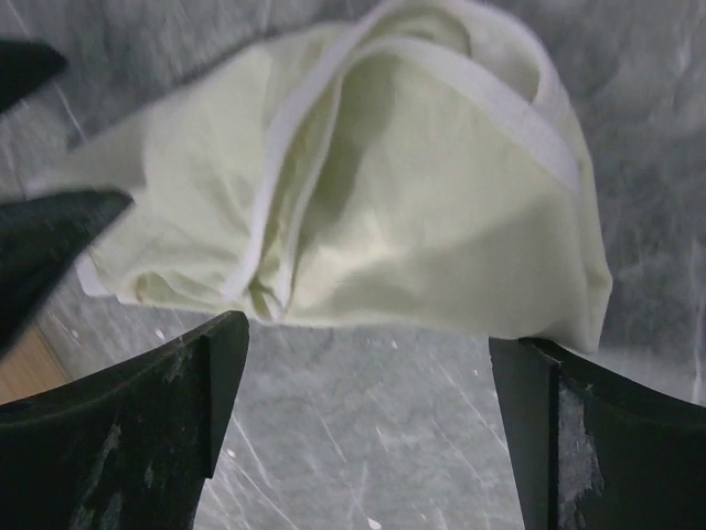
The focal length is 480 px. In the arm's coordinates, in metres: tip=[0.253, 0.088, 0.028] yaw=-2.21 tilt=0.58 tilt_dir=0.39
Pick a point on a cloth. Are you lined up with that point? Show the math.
Cloth: at (364, 193)
Where the gripper would land: (375, 316)
Offset right in the image ~ -0.006 m
Offset up in the image ~ 0.039 m
Image right, in the arm's axes = (cos(yaw), sin(yaw)) = (cos(-2.21), sin(-2.21)) = (-0.597, -0.803)
Image up, in the arm's axes = (-sin(yaw), cos(yaw)) = (0.803, -0.597)
Move = offset right * image right + offset up * image up = -0.006 * (-0.597, -0.803) + 0.039 * (0.803, -0.597) = (0.035, -0.018) m
Goal = tip + move = (0.253, 0.088) + (0.035, -0.018) = (0.288, 0.070) m
Length of the move = sqrt(0.035**2 + (-0.018)**2) = 0.039 m
Lined up (within 0.02 m)? 0.039 >= 0.02, so no
